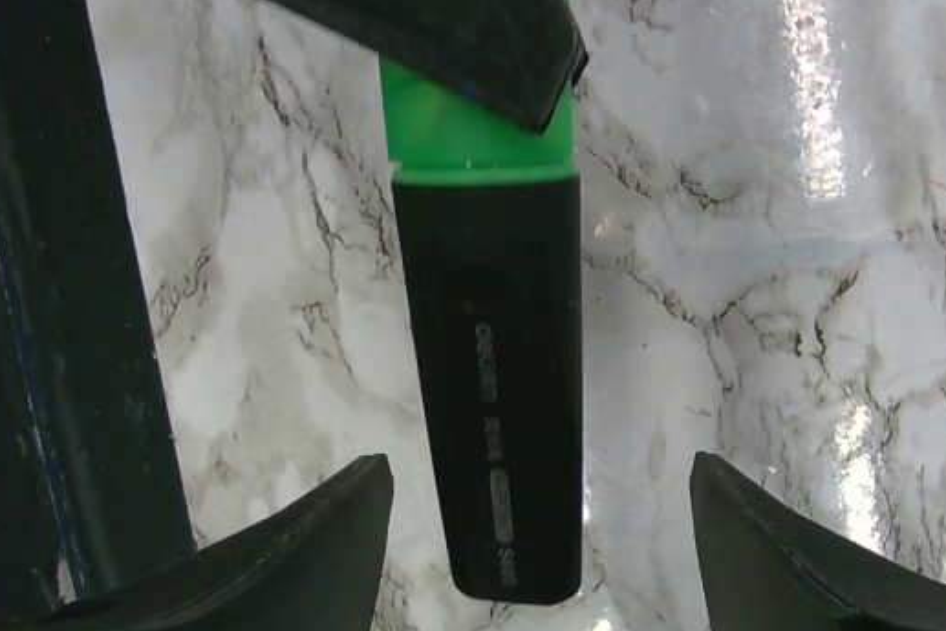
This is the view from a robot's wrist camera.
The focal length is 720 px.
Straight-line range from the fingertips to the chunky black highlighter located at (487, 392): 4.5 centimetres.
